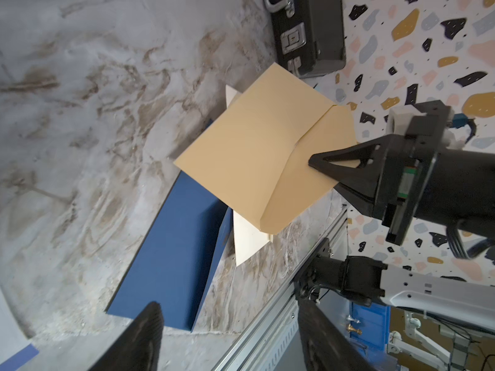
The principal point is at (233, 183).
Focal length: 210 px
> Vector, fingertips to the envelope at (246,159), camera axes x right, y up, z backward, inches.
(0.6, 3.4, -5.2)
